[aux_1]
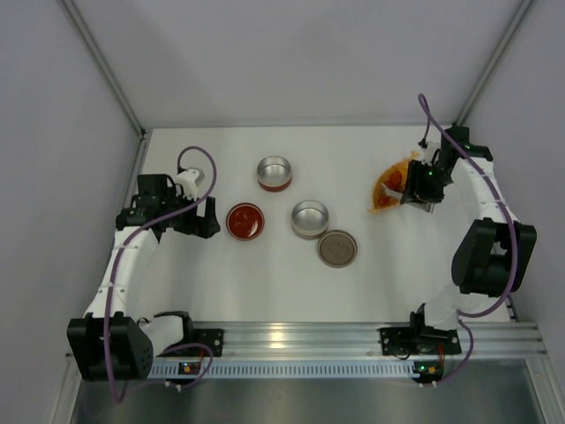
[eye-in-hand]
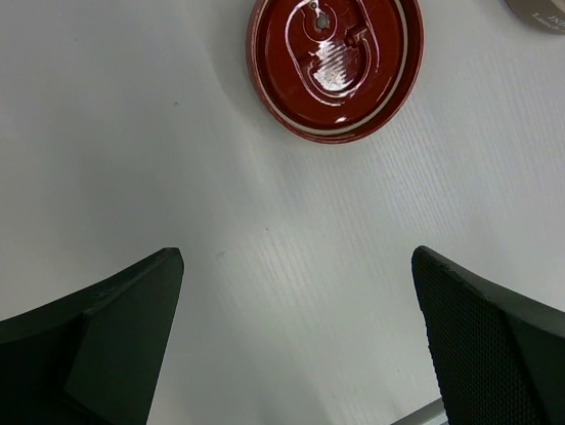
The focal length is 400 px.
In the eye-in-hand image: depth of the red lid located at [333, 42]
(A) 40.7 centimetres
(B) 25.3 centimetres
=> (B) 25.3 centimetres
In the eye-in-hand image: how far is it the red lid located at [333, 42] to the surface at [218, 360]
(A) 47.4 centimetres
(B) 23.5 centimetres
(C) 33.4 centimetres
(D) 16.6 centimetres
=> (B) 23.5 centimetres
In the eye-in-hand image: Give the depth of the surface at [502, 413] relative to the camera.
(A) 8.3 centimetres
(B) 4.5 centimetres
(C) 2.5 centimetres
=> (A) 8.3 centimetres
